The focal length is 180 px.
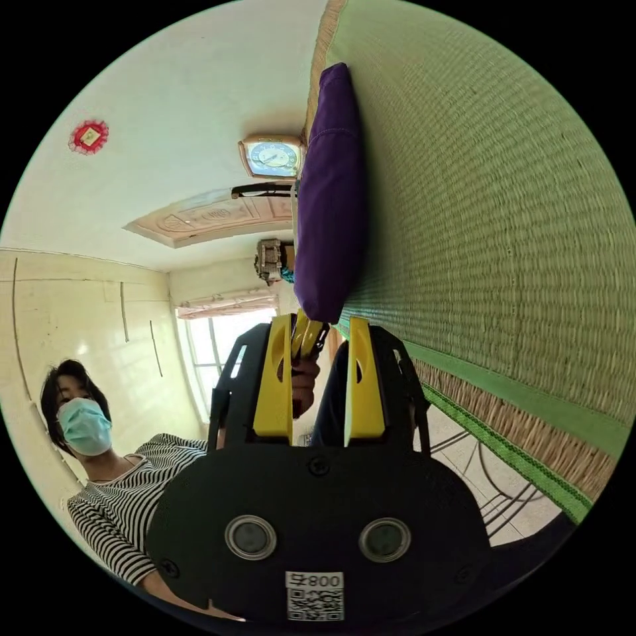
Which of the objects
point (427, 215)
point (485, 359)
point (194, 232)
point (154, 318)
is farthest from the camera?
point (154, 318)

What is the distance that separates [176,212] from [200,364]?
323.8 centimetres

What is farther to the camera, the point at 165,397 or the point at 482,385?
the point at 165,397

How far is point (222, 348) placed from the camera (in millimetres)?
3525

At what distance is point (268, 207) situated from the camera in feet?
5.61

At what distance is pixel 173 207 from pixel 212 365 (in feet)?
10.73

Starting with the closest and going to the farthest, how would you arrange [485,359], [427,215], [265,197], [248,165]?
[485,359] → [427,215] → [248,165] → [265,197]

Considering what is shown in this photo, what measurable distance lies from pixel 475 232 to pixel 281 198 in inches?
75.53

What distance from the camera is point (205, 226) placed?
6.006 feet

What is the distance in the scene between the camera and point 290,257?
8.696 ft

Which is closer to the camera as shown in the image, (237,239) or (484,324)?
(484,324)

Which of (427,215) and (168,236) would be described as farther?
(168,236)

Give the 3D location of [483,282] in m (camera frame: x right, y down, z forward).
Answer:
(0.125, -0.030, 0.108)

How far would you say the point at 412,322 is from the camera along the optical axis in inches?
8.25

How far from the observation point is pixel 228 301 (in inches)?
124.77

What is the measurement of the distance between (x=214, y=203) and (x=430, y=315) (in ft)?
6.53

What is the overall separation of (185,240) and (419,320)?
290.3 cm

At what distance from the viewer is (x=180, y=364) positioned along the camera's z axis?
10.739 ft

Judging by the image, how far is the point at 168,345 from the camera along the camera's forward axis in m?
2.94

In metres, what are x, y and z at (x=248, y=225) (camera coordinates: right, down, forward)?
(-0.944, -1.246, 2.103)

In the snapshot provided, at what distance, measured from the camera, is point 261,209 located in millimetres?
1747

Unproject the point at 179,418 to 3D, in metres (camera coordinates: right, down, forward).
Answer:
(-2.977, 2.010, 2.895)

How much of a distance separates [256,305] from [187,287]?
58.13 inches
